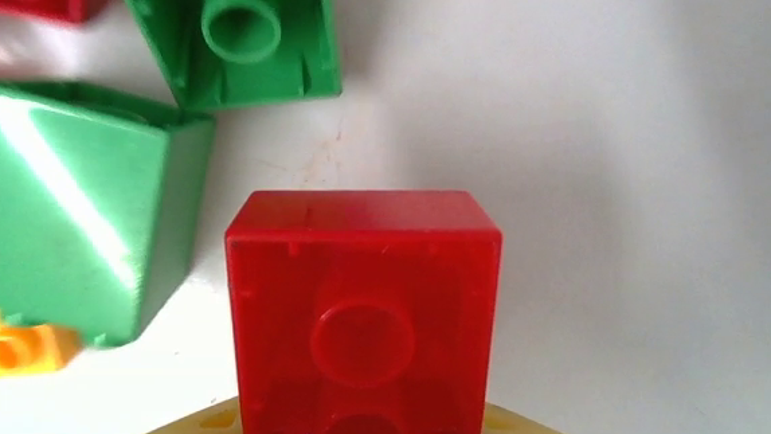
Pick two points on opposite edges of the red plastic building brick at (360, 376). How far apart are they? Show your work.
Real span ≈ 3.1 cm
Opposite edges: (239, 376), (485, 376)
Span in pixels = 485 − 239 = 246 px
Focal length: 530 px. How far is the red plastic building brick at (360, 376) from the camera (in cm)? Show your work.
Depth = focal length × real span / span in pixels = 530 × 3.1 / 246 = 6.7 cm
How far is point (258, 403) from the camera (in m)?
0.067
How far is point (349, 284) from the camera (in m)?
0.062
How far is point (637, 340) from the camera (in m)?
0.129
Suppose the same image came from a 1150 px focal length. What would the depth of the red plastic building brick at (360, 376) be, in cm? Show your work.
Depth = focal length × real span / span in pixels = 1150 × 3.1 / 246 = 14.5 cm
